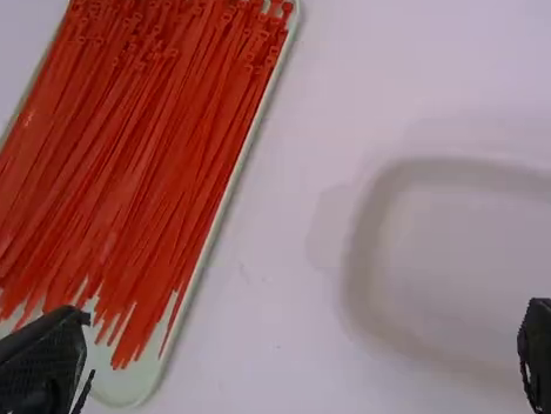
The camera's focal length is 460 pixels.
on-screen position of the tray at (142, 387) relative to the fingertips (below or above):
below
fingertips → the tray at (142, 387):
12.4 inches
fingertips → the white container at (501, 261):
9.9 inches
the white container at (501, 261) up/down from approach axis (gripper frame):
down: 4.8 inches
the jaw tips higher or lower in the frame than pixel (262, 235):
lower
